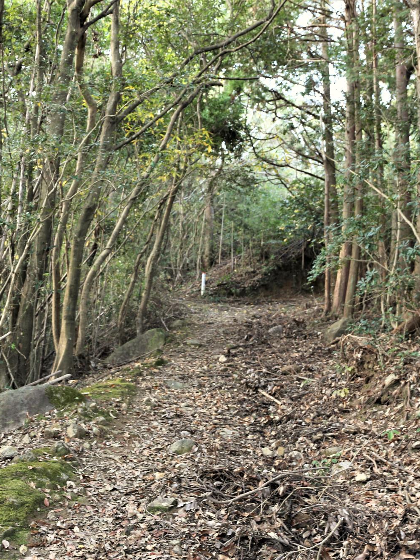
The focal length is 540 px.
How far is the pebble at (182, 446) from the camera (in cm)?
560.5
